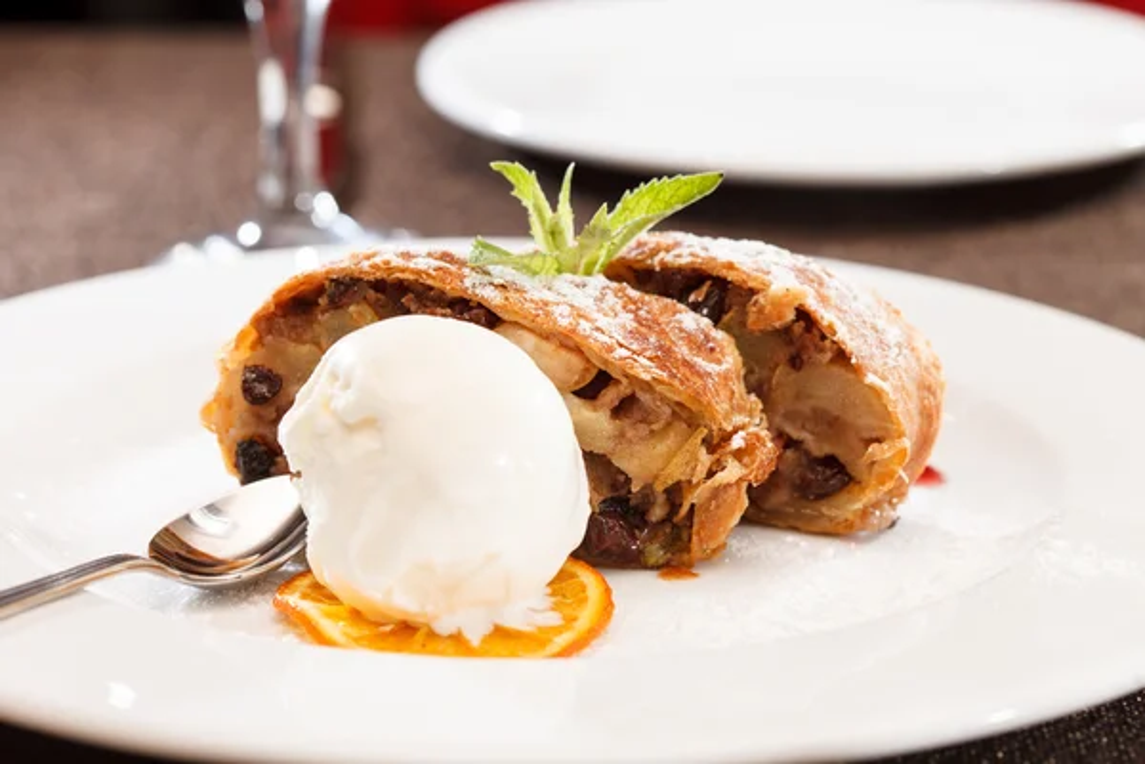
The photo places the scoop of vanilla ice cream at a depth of 40.3 centimetres.
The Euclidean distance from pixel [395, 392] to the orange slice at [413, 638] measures 4.1 centimetres.
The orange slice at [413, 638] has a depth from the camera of 40.4 centimetres.
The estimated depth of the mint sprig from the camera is 45.0 centimetres.
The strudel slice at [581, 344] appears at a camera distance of 42.9 centimetres.
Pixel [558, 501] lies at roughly 41.6 centimetres from the camera.
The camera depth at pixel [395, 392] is 40.7 centimetres.
